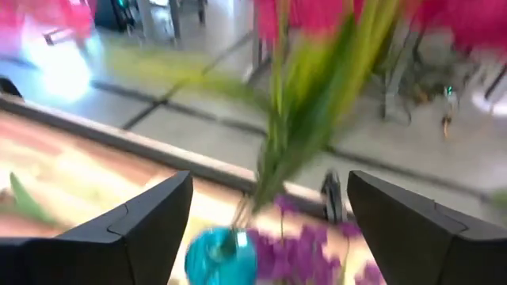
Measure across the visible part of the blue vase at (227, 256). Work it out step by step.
True size ≈ 5.9 cm
Opposite edges: (185, 256), (256, 256)
Apparent size = 256 - 185 = 71 px
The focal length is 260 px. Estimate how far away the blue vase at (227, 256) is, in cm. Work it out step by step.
Distance = focal length * true size / apparent size = 260 * 5.9 / 71 = 21.6 cm
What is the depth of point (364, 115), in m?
2.012
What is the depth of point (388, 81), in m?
2.374
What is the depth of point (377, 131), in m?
1.858
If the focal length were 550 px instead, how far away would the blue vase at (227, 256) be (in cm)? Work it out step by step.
Distance = focal length * true size / apparent size = 550 * 5.9 / 71 = 45.7 cm
